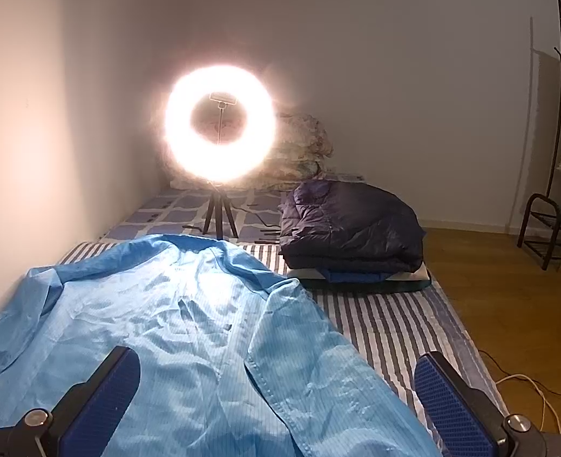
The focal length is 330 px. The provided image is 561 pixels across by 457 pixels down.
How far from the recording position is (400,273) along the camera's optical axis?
65.4 cm

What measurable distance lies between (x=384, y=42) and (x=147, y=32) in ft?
4.51

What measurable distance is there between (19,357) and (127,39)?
1.45m

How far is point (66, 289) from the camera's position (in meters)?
0.63

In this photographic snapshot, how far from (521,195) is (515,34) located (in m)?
1.21

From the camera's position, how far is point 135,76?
1448 mm

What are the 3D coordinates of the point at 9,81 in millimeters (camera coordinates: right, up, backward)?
(-702, 399, -592)

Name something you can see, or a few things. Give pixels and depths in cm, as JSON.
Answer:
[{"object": "bed", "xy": [385, 325], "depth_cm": 57.0}, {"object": "jacket", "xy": [185, 363], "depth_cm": 47.6}]

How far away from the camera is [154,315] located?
57.5 cm

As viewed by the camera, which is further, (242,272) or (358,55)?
(358,55)

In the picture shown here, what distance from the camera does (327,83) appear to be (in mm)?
1878

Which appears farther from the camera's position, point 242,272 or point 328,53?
point 328,53

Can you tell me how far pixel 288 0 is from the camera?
165.3cm

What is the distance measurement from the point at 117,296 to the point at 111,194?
0.81 m

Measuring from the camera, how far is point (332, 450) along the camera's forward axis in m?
0.36

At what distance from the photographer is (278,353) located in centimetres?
51.1

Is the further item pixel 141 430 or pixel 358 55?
pixel 358 55

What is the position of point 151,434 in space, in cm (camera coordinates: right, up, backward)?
(-17.2, -27.3, -35.9)
